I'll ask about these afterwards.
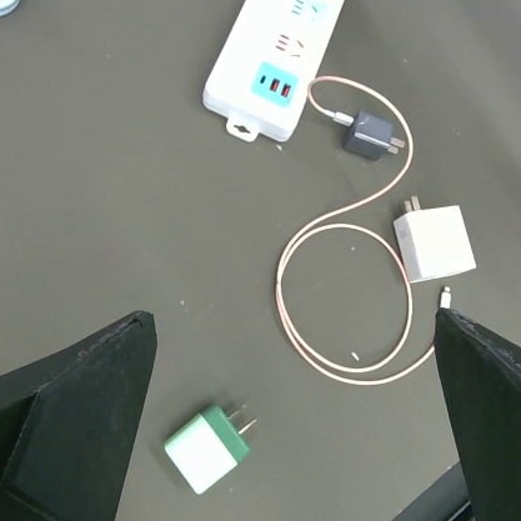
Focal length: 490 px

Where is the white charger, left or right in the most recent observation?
right
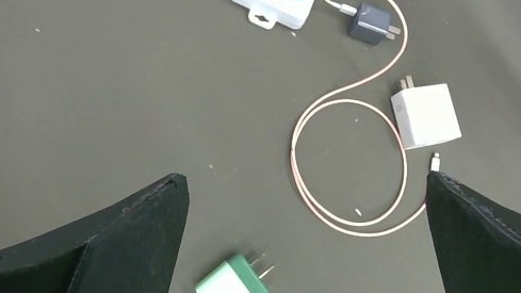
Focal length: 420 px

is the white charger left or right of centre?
right
